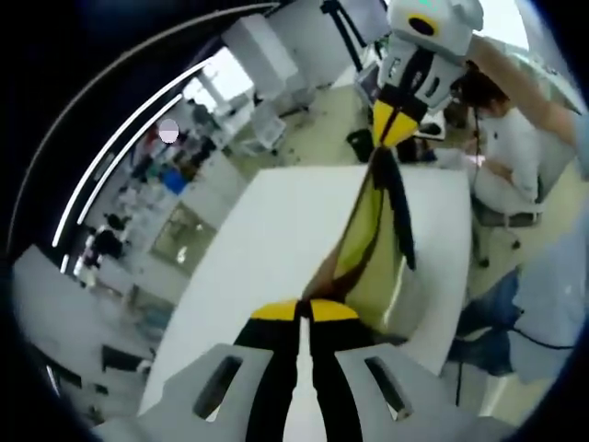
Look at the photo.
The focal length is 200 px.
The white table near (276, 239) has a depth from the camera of 32.8 in.
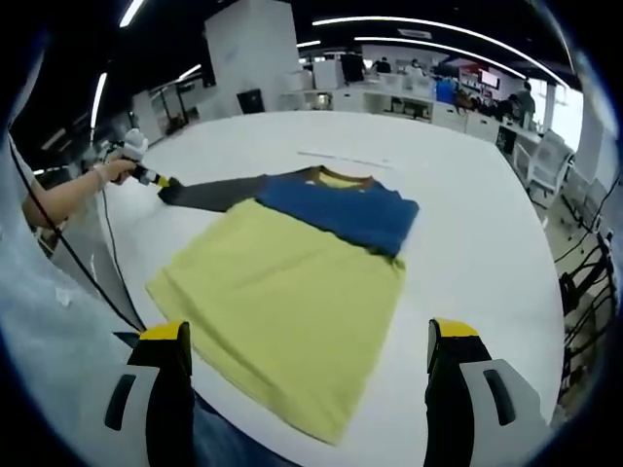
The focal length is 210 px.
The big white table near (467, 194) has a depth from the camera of 14.4 in.
